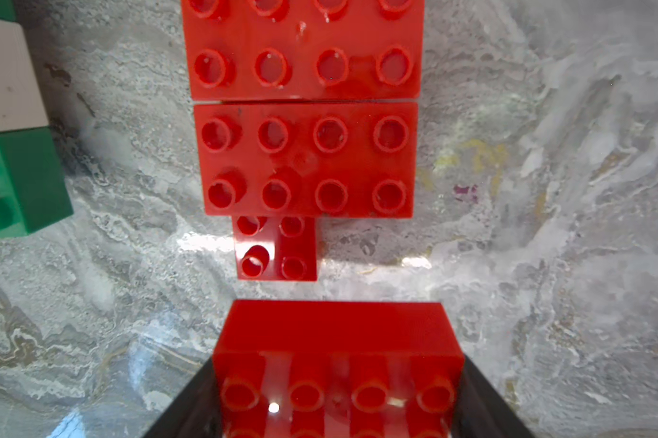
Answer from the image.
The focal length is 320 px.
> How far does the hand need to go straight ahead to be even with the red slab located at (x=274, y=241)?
3.7cm
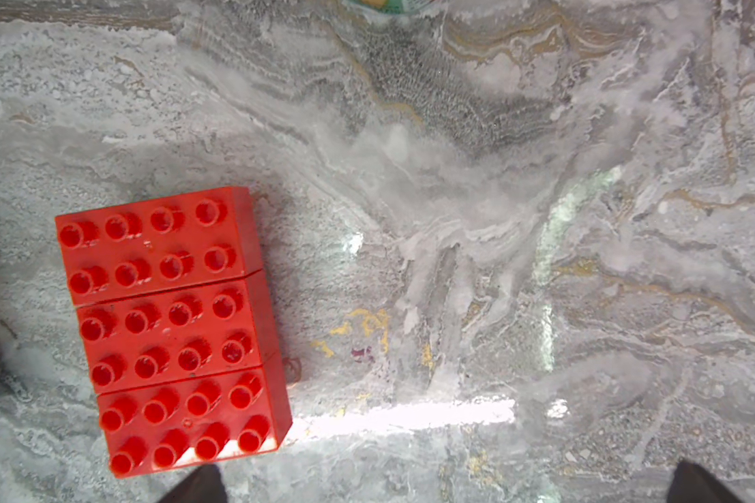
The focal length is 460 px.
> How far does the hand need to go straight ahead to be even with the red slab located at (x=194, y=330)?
7.5cm
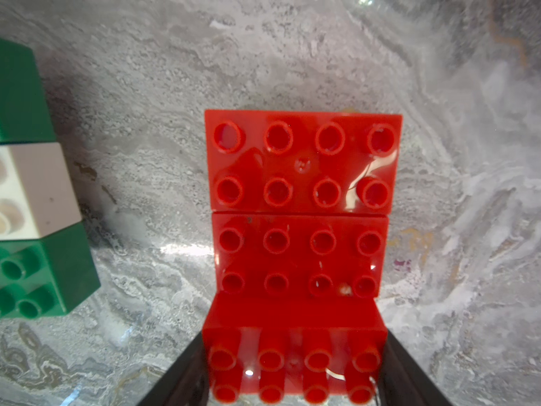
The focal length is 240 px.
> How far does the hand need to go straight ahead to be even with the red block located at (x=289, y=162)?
1.2cm
